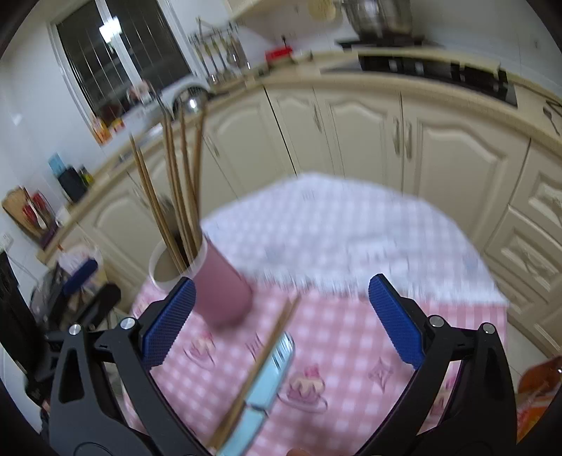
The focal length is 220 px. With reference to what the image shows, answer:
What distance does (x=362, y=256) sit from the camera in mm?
256

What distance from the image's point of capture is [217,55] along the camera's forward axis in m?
1.258

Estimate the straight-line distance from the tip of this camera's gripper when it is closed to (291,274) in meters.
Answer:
0.151

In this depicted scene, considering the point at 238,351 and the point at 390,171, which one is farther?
the point at 390,171

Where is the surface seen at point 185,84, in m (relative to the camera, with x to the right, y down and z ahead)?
(-0.738, -1.005, 1.307)

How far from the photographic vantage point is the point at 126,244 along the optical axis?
100.7cm

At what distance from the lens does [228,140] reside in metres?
1.114

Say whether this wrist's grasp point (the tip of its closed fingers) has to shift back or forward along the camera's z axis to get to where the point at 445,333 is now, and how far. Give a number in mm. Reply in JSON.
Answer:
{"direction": "back", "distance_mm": 74}

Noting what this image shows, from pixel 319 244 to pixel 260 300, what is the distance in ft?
0.363

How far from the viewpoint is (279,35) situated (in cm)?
132.2

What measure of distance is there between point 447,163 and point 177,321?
0.713 metres

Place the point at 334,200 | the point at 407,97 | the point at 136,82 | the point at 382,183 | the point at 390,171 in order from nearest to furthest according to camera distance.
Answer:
the point at 334,200 → the point at 407,97 → the point at 390,171 → the point at 382,183 → the point at 136,82

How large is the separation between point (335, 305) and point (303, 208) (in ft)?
0.564

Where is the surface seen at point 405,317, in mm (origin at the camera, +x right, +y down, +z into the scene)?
(50, 42, 71)

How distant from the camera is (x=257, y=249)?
12.76 inches

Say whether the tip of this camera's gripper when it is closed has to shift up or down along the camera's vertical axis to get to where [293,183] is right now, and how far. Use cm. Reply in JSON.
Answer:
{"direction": "up", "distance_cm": 9.8}

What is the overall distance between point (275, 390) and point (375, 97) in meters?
0.767

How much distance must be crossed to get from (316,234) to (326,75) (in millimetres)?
710

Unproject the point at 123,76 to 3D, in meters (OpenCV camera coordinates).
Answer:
(-1.169, -1.018, 1.004)

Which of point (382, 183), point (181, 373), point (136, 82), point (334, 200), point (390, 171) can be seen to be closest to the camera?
point (181, 373)

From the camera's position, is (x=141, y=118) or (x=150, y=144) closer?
(x=150, y=144)

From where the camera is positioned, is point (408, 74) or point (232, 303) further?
point (408, 74)

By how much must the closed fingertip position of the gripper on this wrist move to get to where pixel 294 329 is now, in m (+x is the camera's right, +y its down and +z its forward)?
(0.012, 0.094, 0.095)

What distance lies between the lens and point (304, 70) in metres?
0.922

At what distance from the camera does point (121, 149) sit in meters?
1.202

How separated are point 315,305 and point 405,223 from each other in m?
0.165

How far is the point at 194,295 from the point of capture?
0.107 metres
